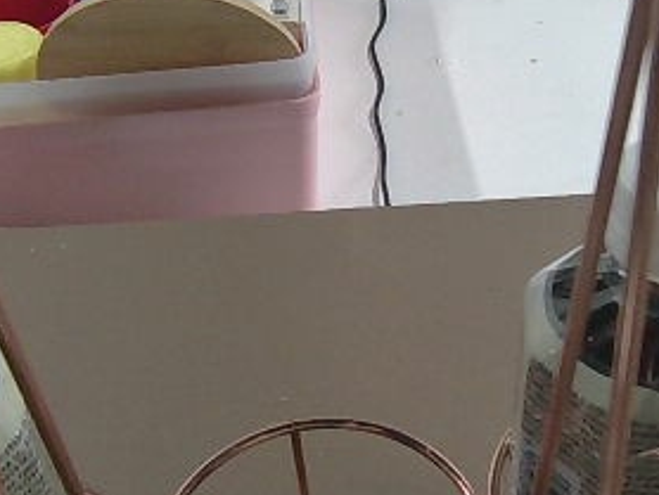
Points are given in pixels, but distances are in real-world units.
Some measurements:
[INFO] range pixel (266,238) to pixel (477,486): 7 inches.
[INFO] depth at pixel (444,195): 28 inches.
[INFO] closer: pixel (266,238) or pixel (477,486): Pixel (477,486).
[INFO] less depth (pixel (261,406) vs pixel (207,214)): Pixel (261,406).
[INFO] camera-to-pixel (349,86) distance: 32 inches.
[INFO] camera depth of pixel (522,472): 10 inches.
